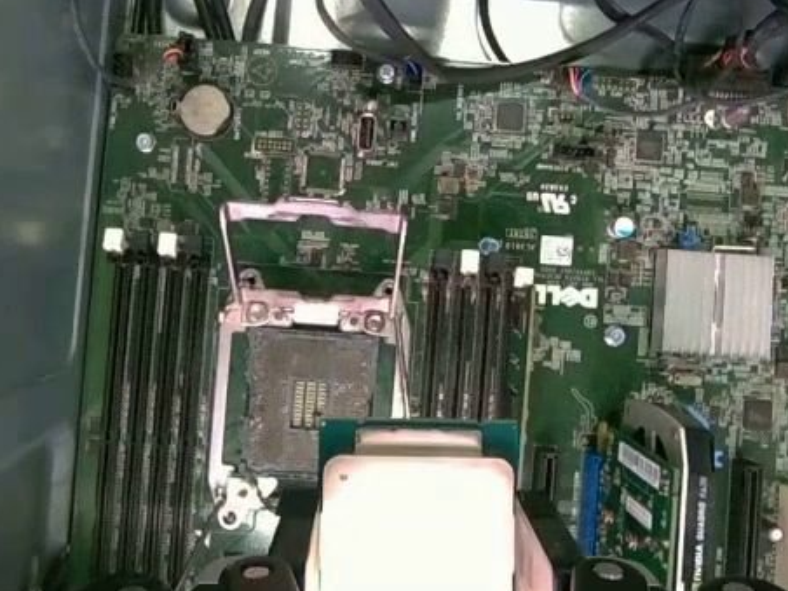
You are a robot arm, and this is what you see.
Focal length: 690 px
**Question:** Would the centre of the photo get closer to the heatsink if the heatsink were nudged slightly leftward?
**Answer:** yes

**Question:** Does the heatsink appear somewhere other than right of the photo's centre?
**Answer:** no

